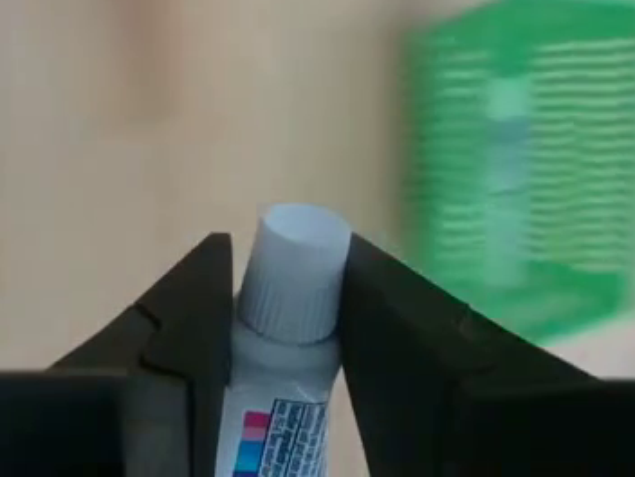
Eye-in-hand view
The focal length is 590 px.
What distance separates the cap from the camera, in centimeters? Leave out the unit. 8.7
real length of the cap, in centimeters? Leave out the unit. 2.1
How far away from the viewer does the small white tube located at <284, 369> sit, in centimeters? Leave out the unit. 8.8
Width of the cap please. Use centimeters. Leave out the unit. 1.4
